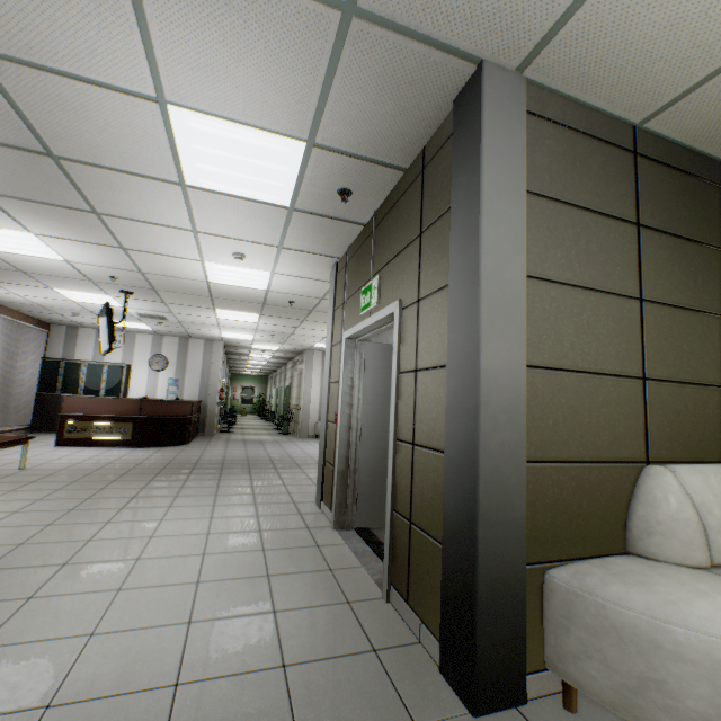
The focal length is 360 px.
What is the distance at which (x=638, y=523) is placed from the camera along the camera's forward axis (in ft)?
6.54

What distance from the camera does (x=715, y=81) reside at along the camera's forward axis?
205 cm

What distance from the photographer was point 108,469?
6262 mm

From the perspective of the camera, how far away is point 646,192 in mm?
2389

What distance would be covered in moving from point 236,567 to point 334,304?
321cm

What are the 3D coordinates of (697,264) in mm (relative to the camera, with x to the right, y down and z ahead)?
(2334, -666, 2494)

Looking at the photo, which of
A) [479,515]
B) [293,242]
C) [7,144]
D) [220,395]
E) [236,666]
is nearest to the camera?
[479,515]

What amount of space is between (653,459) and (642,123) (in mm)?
2178

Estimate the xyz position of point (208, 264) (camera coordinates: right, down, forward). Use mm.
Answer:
(-2244, -1427, 5340)

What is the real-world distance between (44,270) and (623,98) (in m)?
7.92

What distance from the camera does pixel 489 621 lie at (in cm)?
168

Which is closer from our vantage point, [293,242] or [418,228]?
[418,228]

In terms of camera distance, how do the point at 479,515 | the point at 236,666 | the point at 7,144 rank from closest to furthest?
1. the point at 479,515
2. the point at 236,666
3. the point at 7,144

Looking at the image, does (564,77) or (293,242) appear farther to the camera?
(293,242)

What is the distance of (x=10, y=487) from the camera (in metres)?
4.83

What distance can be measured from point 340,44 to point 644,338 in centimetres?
248

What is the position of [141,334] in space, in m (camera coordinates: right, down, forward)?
(-7.27, -0.88, 11.97)

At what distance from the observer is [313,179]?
317cm

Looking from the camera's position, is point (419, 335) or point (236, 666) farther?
point (419, 335)

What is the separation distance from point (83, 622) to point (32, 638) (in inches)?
8.9

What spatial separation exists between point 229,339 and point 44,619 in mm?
10717

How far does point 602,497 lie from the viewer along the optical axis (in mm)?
2012

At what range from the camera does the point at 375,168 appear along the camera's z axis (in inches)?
117
